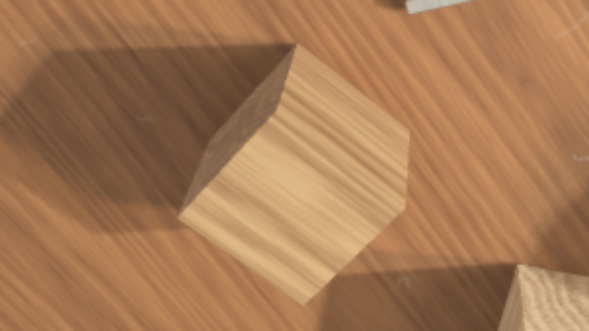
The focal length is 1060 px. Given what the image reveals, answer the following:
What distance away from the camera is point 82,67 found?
0.820 feet

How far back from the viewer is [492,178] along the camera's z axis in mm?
251

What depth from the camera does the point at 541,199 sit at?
0.253 meters

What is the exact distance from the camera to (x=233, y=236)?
227 mm

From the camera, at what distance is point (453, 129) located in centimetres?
24.6

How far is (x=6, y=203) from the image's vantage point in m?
0.272

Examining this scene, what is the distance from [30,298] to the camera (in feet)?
0.938
